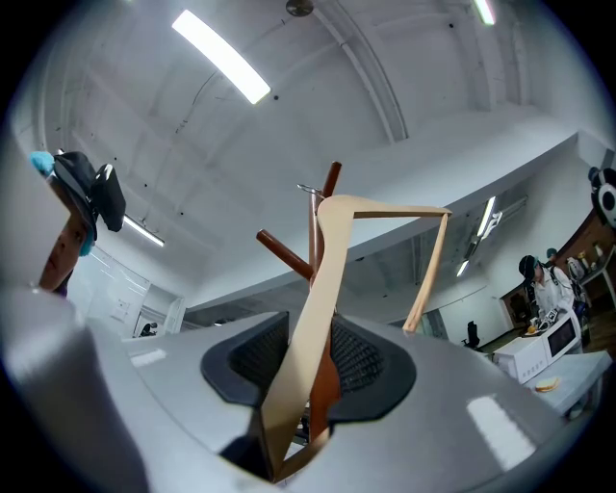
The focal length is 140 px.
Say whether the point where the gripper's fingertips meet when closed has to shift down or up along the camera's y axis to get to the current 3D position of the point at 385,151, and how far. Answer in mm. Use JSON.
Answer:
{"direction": "up", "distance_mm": 1206}

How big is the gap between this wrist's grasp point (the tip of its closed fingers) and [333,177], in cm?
16.9

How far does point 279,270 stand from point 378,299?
517.5 cm

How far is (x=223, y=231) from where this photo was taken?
2.917 m

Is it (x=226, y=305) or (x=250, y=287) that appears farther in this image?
(x=226, y=305)

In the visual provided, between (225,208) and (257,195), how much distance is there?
748 millimetres

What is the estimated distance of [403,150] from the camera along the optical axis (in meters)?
1.377

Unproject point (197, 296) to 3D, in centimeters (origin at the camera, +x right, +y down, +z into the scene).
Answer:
(-268.9, 126.5, 278.3)

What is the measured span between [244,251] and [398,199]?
2.304m

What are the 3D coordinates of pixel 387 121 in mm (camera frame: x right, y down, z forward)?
(900, -1440, 1312)

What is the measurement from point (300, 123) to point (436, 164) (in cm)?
162.9

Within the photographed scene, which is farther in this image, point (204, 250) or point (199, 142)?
point (204, 250)

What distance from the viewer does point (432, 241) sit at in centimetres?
305.0

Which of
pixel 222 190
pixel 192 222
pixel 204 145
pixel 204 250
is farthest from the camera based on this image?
pixel 204 250

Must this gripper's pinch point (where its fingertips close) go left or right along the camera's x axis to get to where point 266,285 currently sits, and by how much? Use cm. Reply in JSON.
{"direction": "left", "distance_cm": 54.0}

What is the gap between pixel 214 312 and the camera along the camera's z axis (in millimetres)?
4887

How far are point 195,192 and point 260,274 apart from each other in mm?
2085

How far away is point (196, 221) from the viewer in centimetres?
269.1

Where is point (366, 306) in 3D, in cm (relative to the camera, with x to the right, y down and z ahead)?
(219.5, 259.8, 537.9)

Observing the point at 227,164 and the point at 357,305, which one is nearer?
the point at 227,164

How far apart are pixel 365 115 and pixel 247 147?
5.383 ft

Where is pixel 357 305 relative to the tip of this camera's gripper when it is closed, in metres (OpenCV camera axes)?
(1.896, 2.567, 5.466)

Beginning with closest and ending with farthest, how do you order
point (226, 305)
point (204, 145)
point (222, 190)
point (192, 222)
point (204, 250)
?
1. point (204, 145)
2. point (222, 190)
3. point (192, 222)
4. point (204, 250)
5. point (226, 305)

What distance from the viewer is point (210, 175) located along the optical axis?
6.614 ft

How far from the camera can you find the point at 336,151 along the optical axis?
5.953ft

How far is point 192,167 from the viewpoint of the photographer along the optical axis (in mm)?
1851

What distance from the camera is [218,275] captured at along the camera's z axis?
2.520m
